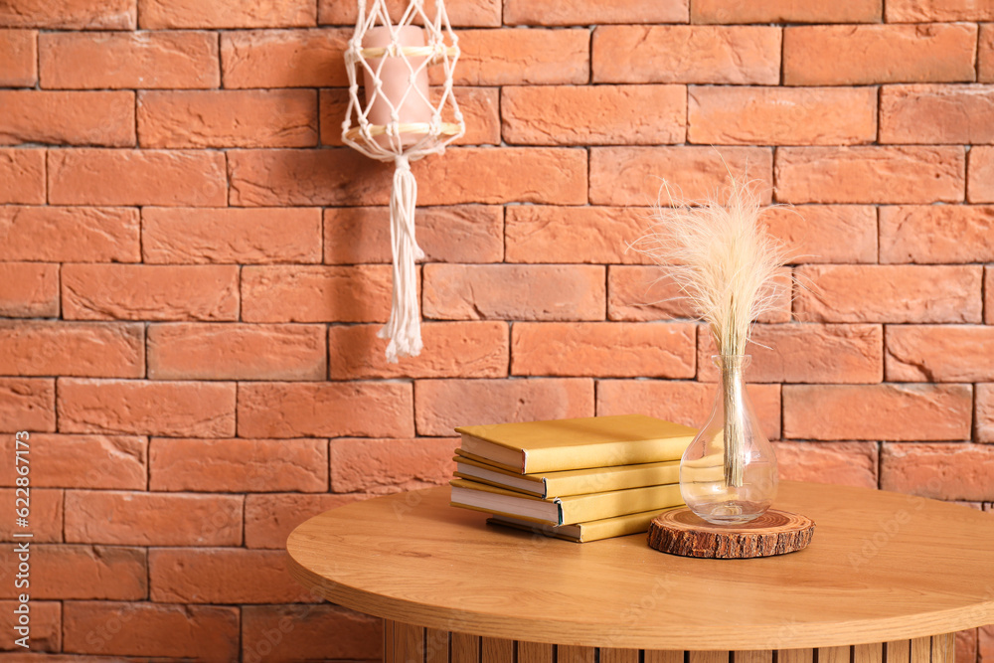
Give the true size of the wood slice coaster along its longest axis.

Approximately 5.3 in

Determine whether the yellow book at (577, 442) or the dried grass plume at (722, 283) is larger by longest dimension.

The dried grass plume

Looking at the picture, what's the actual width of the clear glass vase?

Approximately 3.0 in

